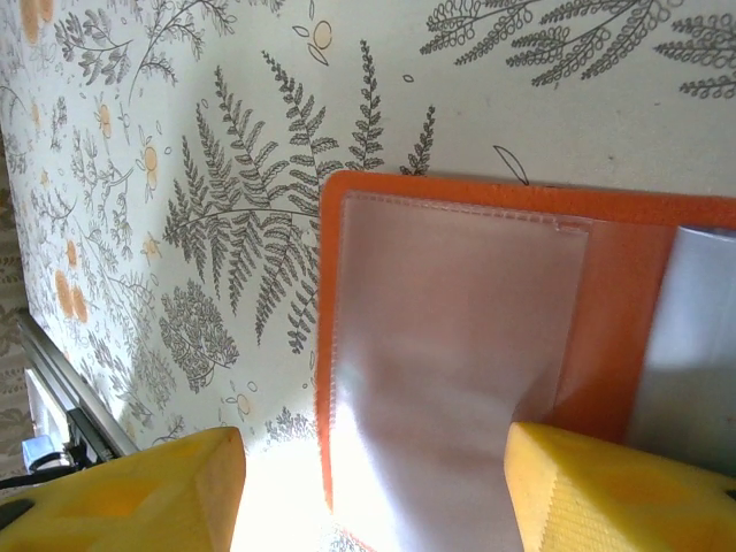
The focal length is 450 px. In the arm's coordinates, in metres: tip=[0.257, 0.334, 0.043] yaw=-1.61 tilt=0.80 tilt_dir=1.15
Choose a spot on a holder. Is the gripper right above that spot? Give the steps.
Holder: at (460, 334)
Where the gripper would land: (445, 406)
Gap right in the picture ≈ 0.004 m
Gap up in the picture ≈ 0.019 m
Picture right, in the arm's axes = (cos(yaw), sin(yaw)) = (cos(-1.61), sin(-1.61)) = (-0.039, -0.999)
Picture up, in the arm's axes = (-sin(yaw), cos(yaw)) = (0.999, -0.039)
Move = gap right * picture right + gap up * picture up = 0.004 * (-0.039, -0.999) + 0.019 * (0.999, -0.039) = (0.019, -0.005) m
Goal = tip + move = (0.257, 0.334) + (0.019, -0.005) = (0.276, 0.329) m
Length of the move = sqrt(0.019^2 + (-0.005)^2) = 0.01965 m
Lined up (within 0.02 m)? 0.01965 < 0.02, so yes
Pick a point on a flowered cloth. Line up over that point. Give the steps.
Flowered cloth: at (230, 173)
Where the gripper would land: (445, 406)
Gap right in the picture ≈ -0.097 m
Gap up in the picture ≈ 0.060 m
Picture right, in the arm's axes = (cos(yaw), sin(yaw)) = (cos(-1.61), sin(-1.61)) = (-0.039, -0.999)
Picture up, in the arm's axes = (-sin(yaw), cos(yaw)) = (0.999, -0.039)
Move = gap right * picture right + gap up * picture up = -0.097 * (-0.039, -0.999) + 0.060 * (0.999, -0.039) = (0.064, 0.095) m
Goal = tip + move = (0.257, 0.334) + (0.064, 0.095) = (0.321, 0.429) m
Length of the move = sqrt(0.064^2 + 0.095^2) = 0.115 m
Lined up to begin with (within 0.02 m)? 0.115 >= 0.02, so no
